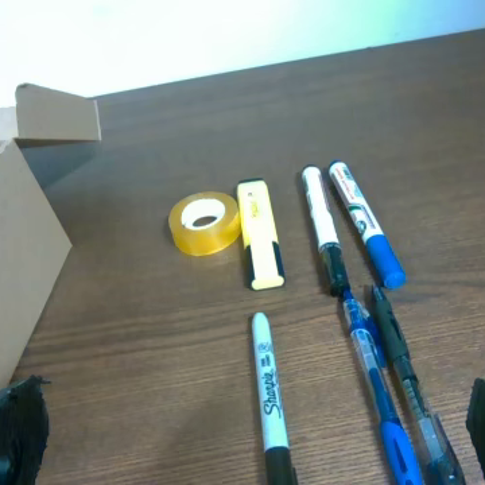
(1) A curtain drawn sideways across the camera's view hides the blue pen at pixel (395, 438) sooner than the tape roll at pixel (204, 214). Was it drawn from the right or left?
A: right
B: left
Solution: A
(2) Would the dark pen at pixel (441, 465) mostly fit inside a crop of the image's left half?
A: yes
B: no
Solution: B
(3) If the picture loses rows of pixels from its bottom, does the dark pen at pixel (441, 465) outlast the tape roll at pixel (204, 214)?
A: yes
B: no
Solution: B
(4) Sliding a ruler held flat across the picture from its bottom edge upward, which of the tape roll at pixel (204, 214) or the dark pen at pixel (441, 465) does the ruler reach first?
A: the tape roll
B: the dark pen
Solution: B
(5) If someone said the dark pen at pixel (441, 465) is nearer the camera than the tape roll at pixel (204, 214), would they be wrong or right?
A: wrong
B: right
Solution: B
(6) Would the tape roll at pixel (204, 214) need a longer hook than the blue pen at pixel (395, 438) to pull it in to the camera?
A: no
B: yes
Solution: B
